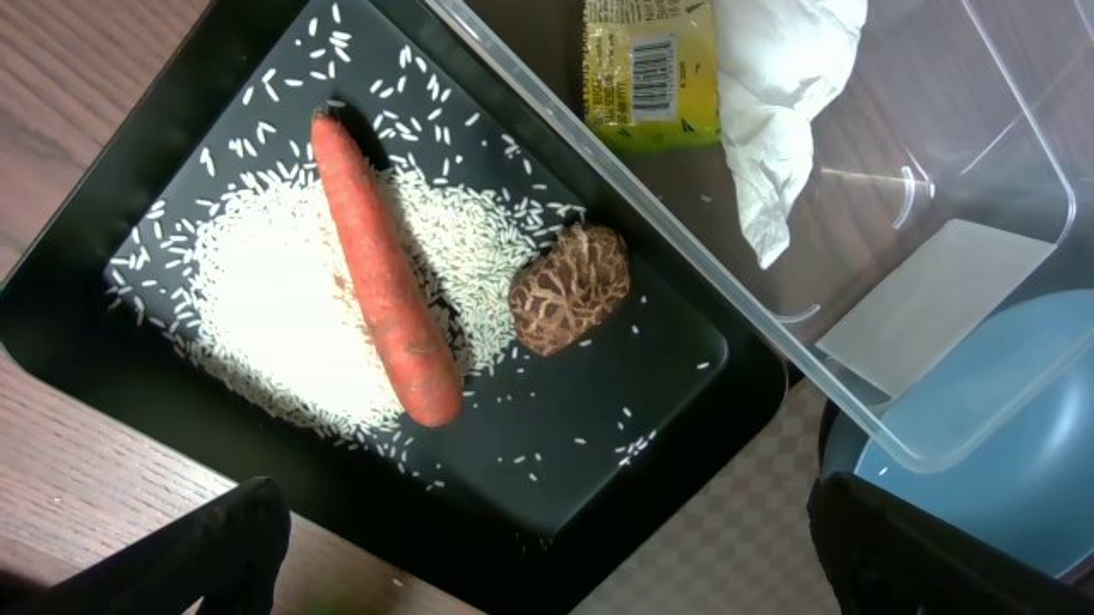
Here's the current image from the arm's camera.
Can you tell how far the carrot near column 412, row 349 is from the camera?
About 22.8 centimetres.
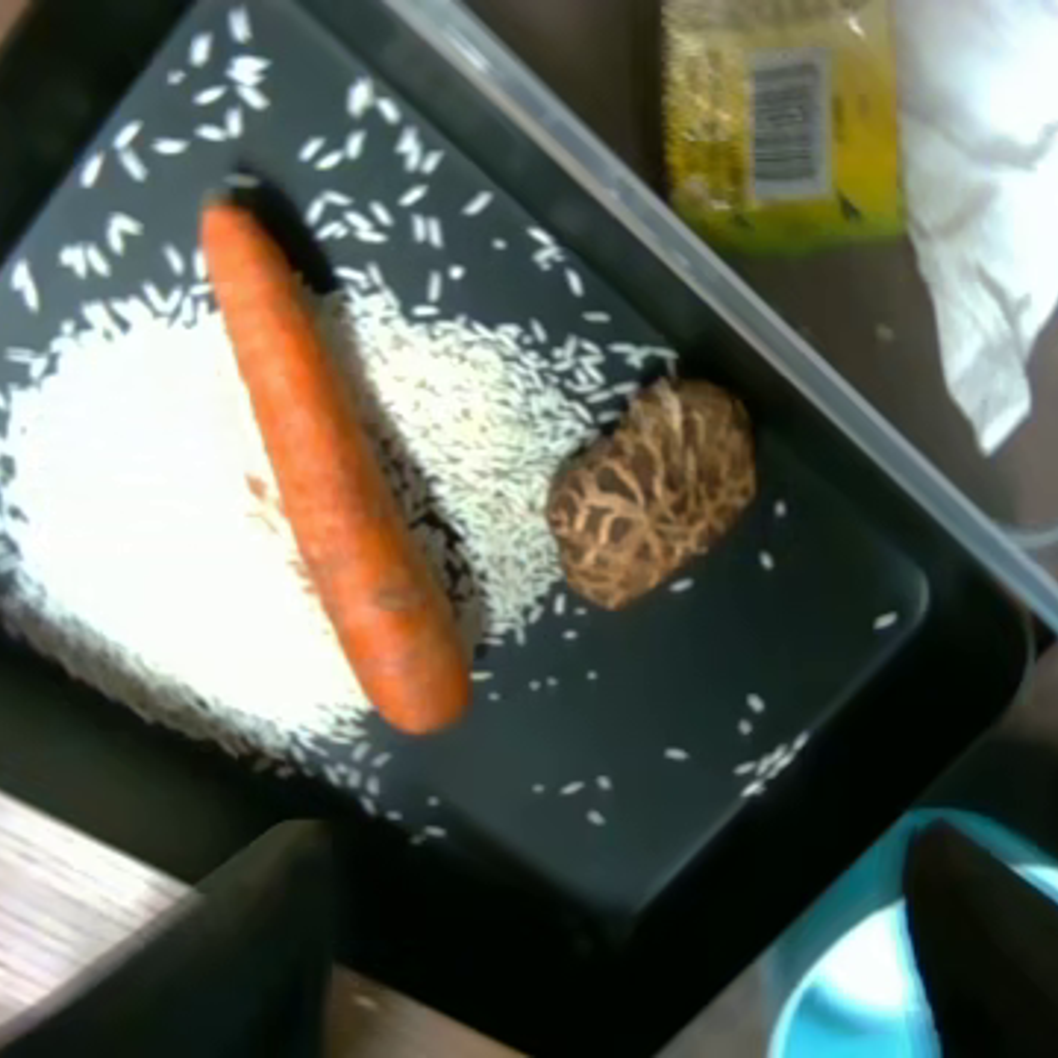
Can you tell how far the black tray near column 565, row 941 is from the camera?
About 30.8 centimetres.
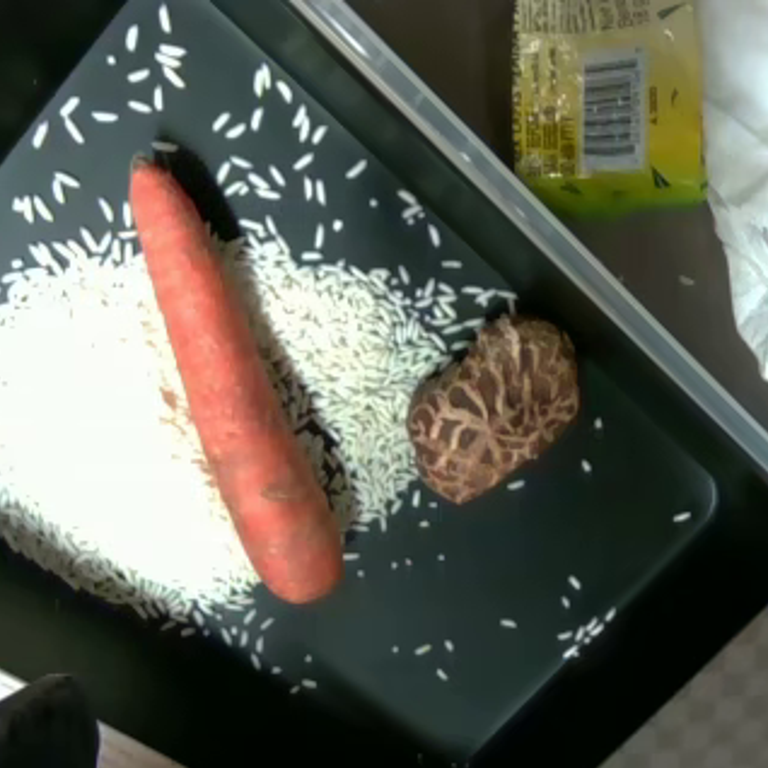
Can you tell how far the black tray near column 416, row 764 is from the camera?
About 30.8 centimetres.
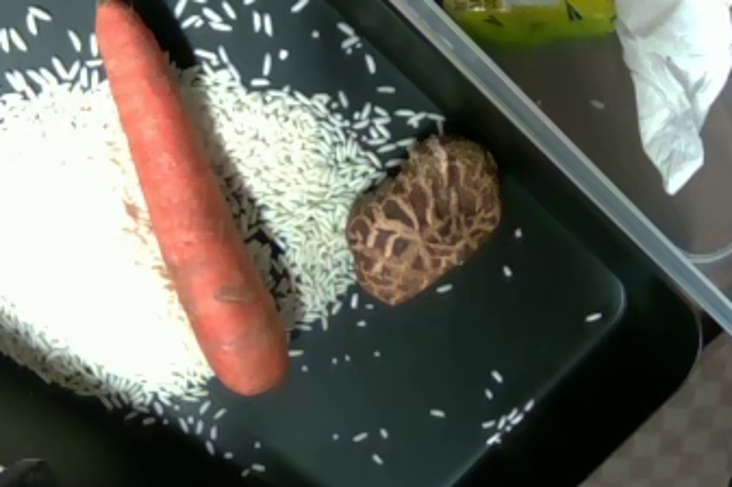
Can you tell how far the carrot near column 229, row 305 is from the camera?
About 22.9 centimetres.
